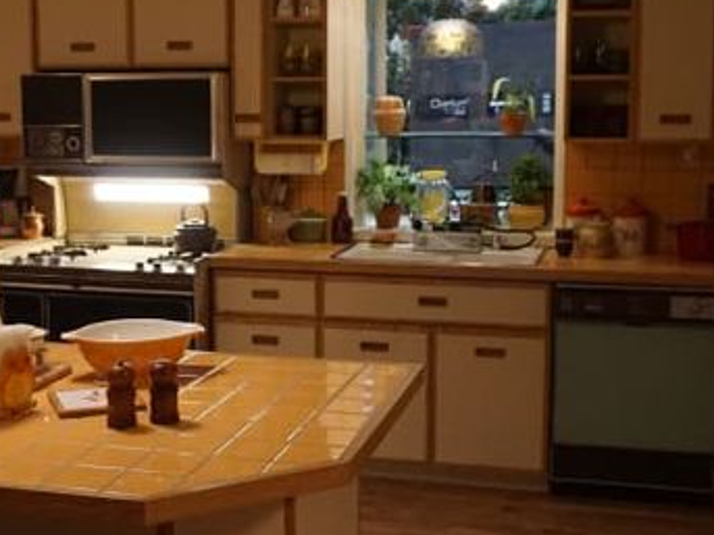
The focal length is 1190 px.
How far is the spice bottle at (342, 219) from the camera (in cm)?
516.8
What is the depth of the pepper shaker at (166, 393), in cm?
232.2
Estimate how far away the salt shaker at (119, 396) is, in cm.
229.3
